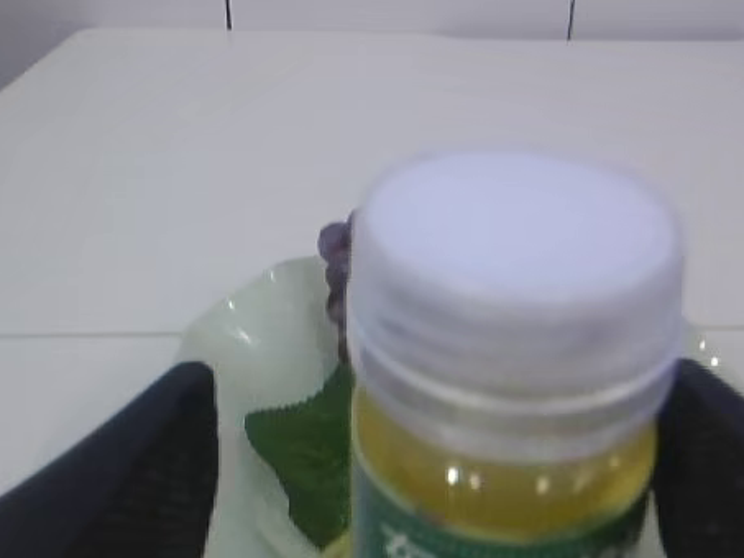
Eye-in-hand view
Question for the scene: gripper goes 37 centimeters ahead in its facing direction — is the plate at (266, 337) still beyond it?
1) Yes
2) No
2
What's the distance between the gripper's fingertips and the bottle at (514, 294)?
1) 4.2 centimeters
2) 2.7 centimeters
1
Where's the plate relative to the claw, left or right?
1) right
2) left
2
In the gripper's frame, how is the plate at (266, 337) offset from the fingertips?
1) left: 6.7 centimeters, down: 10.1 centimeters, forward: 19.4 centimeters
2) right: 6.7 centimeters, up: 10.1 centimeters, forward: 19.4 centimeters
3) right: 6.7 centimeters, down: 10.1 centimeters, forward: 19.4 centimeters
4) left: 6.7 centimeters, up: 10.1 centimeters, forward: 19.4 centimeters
1
